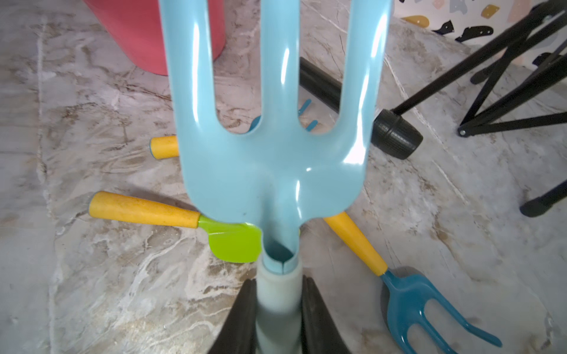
What distance is the spot at pixel (101,83) from the camera at?
The spot at pixel (101,83) sits about 29.0 cm away.
Need the camera-distance difference: the spot at pixel (423,90) minus the spot at pixel (183,106).
Depth difference is 18.2 cm.
I'd like the distance from the camera to the spot at pixel (341,250).
23.2 cm, roughly.
Determine whether the spot at pixel (116,155) or the spot at pixel (446,334) is closer to the camera.
Closer: the spot at pixel (446,334)
The spot at pixel (208,311) — depth?
Estimated at 20.1 cm.
How much distance lies between the spot at pixel (446,334) and the spot at pixel (101,83), point to point?
It's about 52.6 cm.
